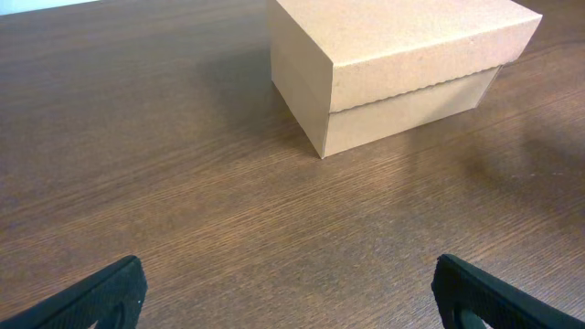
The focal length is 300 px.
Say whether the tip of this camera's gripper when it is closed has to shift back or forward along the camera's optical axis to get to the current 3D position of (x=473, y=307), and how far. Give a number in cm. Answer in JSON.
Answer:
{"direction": "back", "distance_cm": 1.9}

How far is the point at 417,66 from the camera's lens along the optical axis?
230mm

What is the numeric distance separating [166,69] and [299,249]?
28.1cm

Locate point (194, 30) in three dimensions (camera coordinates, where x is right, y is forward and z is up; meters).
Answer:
(-0.143, 0.426, 0.194)

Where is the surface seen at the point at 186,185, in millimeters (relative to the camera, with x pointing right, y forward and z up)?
(-93, 258, -18)

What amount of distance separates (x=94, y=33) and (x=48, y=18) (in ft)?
0.314

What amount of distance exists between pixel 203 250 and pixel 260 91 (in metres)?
0.192

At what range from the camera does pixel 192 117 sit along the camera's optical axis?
31.2 cm

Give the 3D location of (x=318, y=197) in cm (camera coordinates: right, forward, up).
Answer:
(2.1, 25.2, -2.8)

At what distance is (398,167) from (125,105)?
293 millimetres

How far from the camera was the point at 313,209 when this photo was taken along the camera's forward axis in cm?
24.5

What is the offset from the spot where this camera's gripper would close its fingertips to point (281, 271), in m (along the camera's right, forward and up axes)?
(-0.007, 0.118, -0.043)

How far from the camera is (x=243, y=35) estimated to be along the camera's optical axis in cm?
42.0

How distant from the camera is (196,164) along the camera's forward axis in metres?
0.273

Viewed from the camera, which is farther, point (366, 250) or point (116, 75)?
point (116, 75)

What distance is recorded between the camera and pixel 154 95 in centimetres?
33.4

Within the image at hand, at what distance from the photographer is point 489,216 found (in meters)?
0.243

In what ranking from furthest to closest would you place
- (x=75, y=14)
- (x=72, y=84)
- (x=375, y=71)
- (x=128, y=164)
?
(x=75, y=14) > (x=72, y=84) > (x=128, y=164) > (x=375, y=71)

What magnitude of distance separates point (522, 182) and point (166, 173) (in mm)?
321

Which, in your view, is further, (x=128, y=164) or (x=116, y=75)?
(x=116, y=75)

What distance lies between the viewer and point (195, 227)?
0.766ft

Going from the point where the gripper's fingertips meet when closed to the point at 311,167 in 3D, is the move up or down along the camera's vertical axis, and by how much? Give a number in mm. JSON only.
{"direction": "up", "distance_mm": 31}

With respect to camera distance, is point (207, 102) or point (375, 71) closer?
point (375, 71)

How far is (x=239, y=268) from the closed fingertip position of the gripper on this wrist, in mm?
131

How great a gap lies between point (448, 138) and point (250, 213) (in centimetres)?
21.0

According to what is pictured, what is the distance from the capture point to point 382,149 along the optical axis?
287mm

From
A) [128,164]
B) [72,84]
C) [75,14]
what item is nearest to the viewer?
[128,164]
